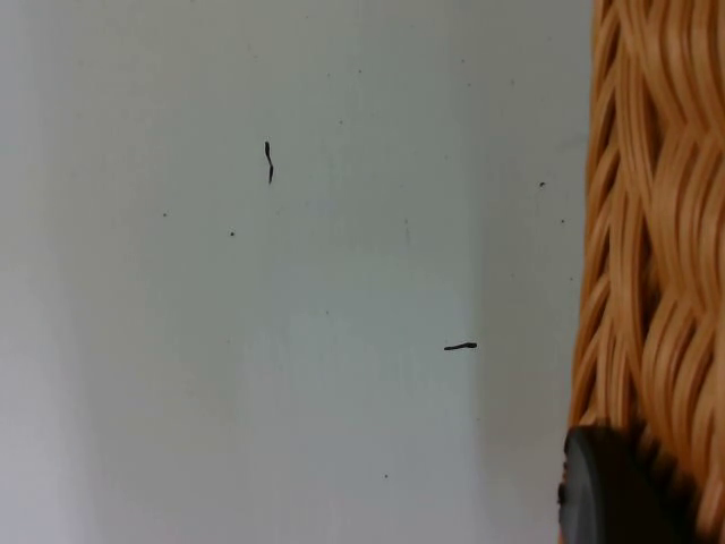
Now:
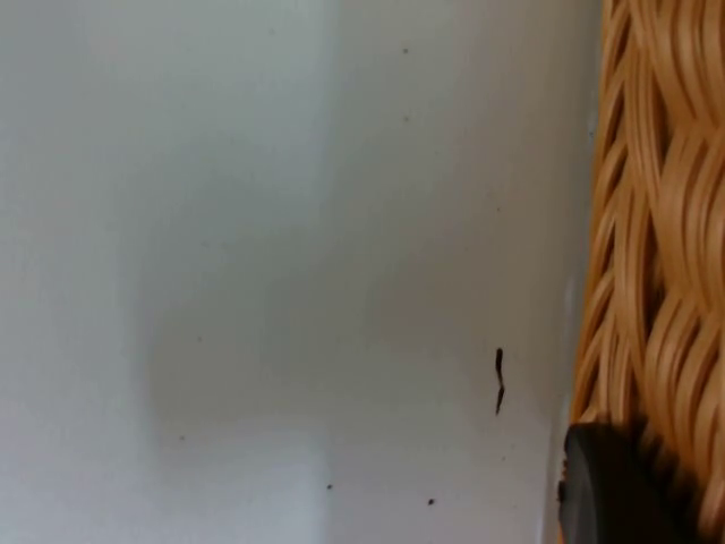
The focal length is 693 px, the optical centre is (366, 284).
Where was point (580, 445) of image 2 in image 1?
on the gripper
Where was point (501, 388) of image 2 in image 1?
[270, 167]
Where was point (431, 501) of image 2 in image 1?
[233, 234]
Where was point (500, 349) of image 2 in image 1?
[267, 143]
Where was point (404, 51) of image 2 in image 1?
out of view
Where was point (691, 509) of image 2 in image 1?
on the gripper
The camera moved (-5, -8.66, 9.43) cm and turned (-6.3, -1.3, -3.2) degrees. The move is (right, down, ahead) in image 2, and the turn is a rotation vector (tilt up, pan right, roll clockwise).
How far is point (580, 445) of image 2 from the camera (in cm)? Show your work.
Match in image 1: it moves with the camera, so can't triangulate
Estimated depth ≈ 11.7 cm
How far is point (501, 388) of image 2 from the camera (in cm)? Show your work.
Match in image 1: (270, 167)
Lens distortion: small
Corrected for the turn = (270, 167) rotated by (6.3, 1.3, 3.2) degrees = (293, 82)
Disparity in y = 82 − 388 = -306 px
Pixels from centre = 82 − 284 = -202 px
Depth = (focal length × move down − pixels from centre × move ahead) ÷ disparity = (693 × (-8.66) − (-202) × 9.43) ÷ (-306) = (-6001.38 − (-1904.86)) ÷ (-306) = -4096.52 ÷ (-306) = 13.4 cm
